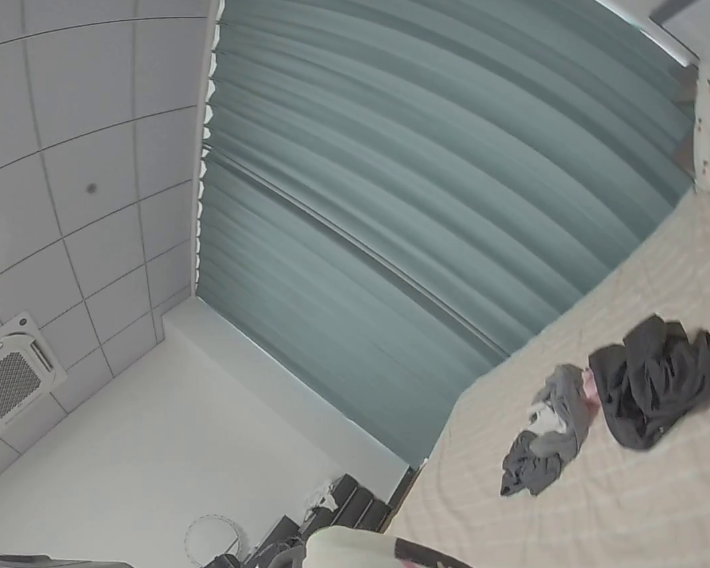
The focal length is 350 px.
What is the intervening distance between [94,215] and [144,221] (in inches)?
18.48

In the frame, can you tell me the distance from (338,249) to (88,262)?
69.39 inches

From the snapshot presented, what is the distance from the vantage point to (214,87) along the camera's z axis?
2194mm

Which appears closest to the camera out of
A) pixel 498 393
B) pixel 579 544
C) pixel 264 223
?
pixel 579 544

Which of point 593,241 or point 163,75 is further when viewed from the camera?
point 163,75

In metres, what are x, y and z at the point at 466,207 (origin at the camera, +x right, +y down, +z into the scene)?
(0.563, -0.397, 1.771)

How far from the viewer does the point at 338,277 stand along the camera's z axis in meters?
2.41

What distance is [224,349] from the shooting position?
3186 mm

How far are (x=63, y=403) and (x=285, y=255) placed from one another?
2.43m

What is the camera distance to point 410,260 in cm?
207.2

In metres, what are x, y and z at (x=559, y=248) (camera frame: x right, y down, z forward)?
(0.986, -0.206, 1.613)

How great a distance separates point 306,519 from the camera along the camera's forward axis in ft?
8.09

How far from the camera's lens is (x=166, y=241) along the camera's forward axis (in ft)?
8.95

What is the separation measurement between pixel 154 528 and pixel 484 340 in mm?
2953

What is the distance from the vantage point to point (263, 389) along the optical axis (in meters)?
3.04

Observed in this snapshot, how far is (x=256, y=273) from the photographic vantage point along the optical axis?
2.85m

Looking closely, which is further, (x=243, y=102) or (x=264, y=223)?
(x=264, y=223)

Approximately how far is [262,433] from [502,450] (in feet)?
8.23

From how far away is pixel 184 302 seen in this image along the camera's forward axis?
3.41m

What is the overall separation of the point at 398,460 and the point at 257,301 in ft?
6.52

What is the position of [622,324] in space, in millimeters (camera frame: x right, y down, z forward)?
(837, 80, 957)

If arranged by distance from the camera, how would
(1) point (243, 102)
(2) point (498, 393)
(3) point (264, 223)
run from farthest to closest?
(3) point (264, 223)
(1) point (243, 102)
(2) point (498, 393)

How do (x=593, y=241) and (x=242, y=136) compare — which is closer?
(x=593, y=241)
